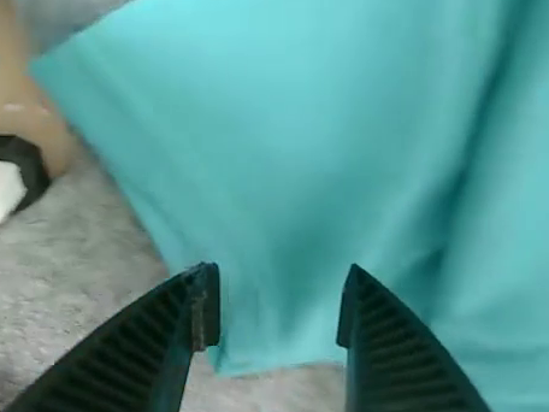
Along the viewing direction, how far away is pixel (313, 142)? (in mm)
143 mm
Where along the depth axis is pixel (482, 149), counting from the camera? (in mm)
142 mm
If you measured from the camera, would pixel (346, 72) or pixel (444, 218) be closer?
pixel (346, 72)
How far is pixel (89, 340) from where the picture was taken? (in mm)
100 mm
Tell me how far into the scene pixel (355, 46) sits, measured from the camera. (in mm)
127 mm
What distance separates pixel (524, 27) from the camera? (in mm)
122 mm
